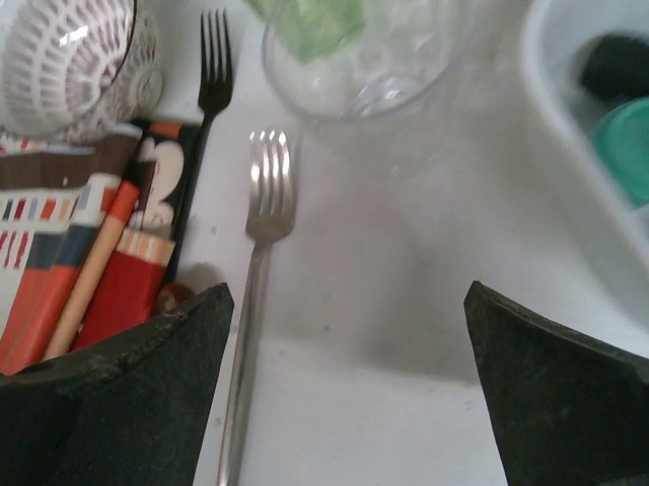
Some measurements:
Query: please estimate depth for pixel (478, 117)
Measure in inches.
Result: 7.5 inches
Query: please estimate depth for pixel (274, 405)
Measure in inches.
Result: 7.4 inches
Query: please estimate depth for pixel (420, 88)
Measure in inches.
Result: 8.1 inches
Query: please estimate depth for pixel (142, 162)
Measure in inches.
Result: 9.1 inches
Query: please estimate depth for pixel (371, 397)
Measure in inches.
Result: 6.9 inches
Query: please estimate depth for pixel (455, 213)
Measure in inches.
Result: 7.2 inches
